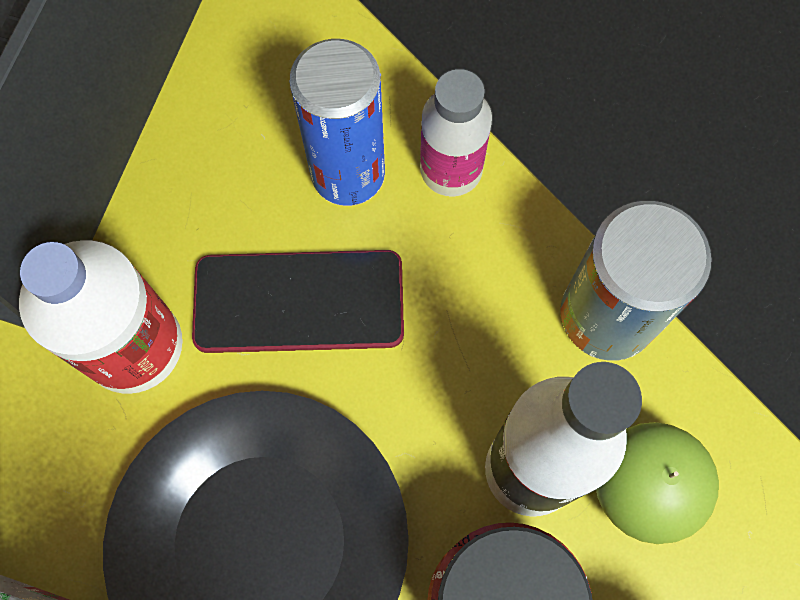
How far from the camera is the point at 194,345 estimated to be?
2.017 feet

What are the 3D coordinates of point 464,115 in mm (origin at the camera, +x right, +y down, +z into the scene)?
(39, -112, 558)

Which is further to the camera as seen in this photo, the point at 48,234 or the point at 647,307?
the point at 48,234

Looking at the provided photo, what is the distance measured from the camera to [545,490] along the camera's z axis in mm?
458

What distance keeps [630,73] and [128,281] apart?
4.264 ft

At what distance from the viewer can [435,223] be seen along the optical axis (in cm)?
64.8

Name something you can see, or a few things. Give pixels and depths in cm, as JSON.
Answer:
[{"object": "can", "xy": [634, 279], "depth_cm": 50.5}]

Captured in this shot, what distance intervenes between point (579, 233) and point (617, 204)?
3.087 ft

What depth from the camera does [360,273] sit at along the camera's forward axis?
628 millimetres

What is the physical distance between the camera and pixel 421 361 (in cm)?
61.7

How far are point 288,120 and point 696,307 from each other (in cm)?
100.4

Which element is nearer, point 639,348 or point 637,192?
point 639,348

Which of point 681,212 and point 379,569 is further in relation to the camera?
point 379,569

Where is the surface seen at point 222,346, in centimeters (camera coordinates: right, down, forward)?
(-11.9, 3.1, 61.3)

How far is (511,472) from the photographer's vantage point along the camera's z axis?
1.594 feet

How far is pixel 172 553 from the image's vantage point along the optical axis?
57.6cm

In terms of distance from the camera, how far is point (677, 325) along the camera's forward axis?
624 mm

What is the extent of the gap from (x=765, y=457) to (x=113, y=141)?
0.480m
